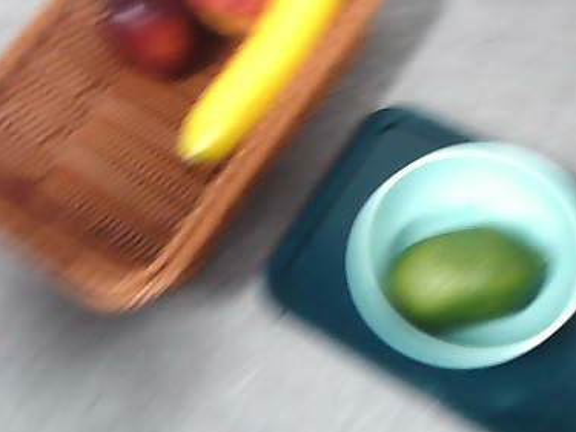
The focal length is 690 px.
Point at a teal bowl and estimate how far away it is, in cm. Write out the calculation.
Pixel: (473, 185)
Opposite edges: (393, 175), (552, 334)
Apparent size = sqrt((552 - 393)^2 + (334 - 175)^2) = 225 px
Actual size: about 11.8 cm
Distance from the camera = focal length * actual size / apparent size = 690 * 11.8 / 225 = 36.2 cm
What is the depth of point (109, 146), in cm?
46.2
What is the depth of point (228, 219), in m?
0.440
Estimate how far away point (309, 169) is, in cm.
44.8
